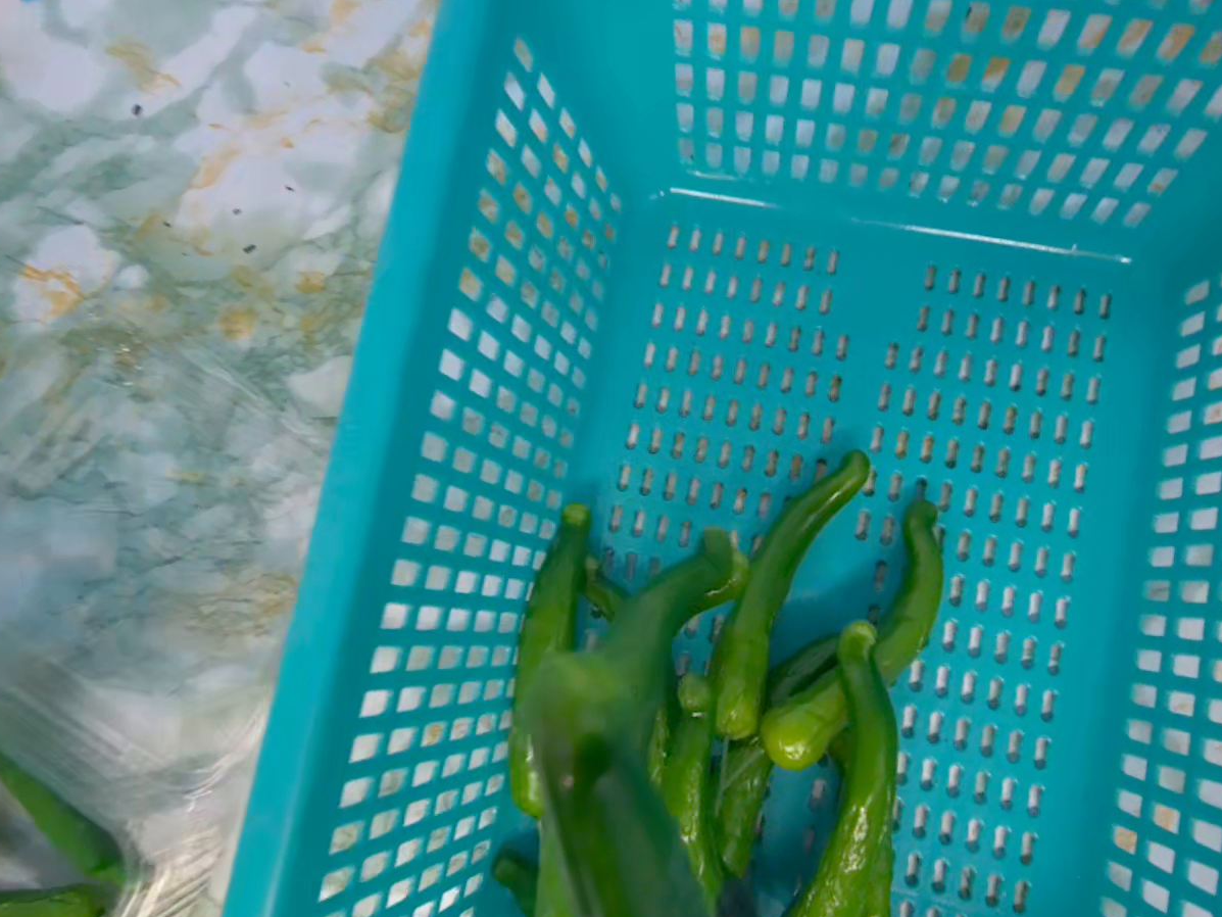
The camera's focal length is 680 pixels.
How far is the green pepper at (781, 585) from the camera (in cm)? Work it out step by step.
Actual size ≈ 9.1 cm
Opposite edges: (717, 729), (832, 473)
Apparent size = √((832 − 717)² + (729 − 473)²) = 281 px
Depth = focal length × actual size / apparent size = 680 × 9.1 / 281 = 22.0 cm
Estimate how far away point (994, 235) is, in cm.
25.3
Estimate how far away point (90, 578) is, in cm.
27.4
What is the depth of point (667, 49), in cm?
21.4
